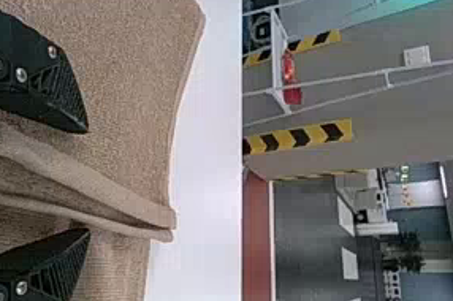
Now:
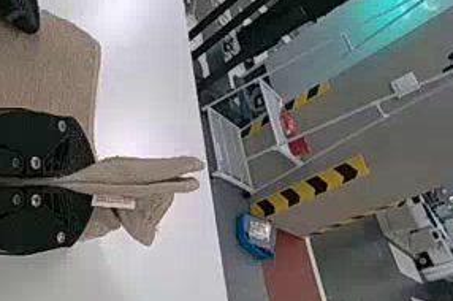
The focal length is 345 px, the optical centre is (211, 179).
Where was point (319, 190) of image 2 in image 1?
[299, 143]
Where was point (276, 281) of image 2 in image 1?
hidden
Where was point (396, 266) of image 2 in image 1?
[338, 219]
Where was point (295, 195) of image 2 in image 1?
[274, 142]
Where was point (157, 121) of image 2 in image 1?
[205, 82]
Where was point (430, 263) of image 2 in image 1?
[365, 220]
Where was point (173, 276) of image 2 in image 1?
[201, 282]
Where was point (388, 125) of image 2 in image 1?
[387, 96]
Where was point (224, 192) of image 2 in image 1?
hidden
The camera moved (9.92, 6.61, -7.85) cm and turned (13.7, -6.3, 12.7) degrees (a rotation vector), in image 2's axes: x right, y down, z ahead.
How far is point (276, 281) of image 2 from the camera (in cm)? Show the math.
Same point in image 1: hidden, so can't triangulate
Depth: about 231.8 cm
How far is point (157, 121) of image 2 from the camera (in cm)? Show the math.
Same point in image 1: (205, 82)
Lens distortion: small
Without the rotation = (205, 82) rotated by (-13.7, 6.3, -12.7) degrees = (231, 166)
Shift in x = 231 - 157 = 74 px
Pixels from centre = 231 - 211 = 20 px
Depth = (focal length * move right - pixels from centre * move ahead) / shift = (345 * 9.92 - 20 * (-7.85)) / 74 = (3422.4 - (-157)) / 74 = 3579.4 / 74 = 48.4 cm
